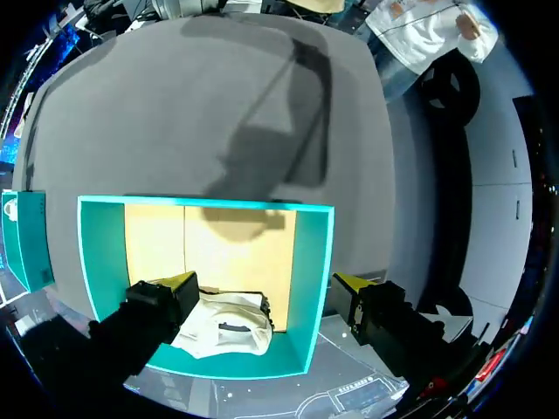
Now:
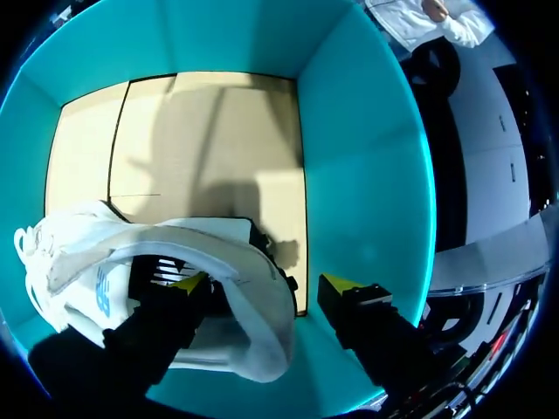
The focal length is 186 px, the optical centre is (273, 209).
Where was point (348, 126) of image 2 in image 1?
[307, 269]
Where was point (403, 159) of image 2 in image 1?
[314, 300]
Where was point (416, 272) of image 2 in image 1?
[311, 333]
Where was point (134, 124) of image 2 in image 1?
[196, 234]
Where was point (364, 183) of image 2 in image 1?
[306, 296]
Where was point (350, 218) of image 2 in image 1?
[301, 302]
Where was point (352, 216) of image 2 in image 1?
[302, 302]
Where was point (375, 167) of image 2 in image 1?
[309, 294]
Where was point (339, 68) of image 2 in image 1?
[311, 236]
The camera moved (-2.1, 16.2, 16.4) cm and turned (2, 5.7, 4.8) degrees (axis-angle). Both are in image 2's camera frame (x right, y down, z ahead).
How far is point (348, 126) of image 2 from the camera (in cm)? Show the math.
Same point in image 1: (307, 269)
Lens distortion: too large to triangulate
Estimated depth ≈ 11.6 cm
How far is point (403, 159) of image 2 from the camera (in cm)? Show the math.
Same point in image 1: (314, 300)
Lens distortion: too large to triangulate
Estimated depth ≈ 7.6 cm
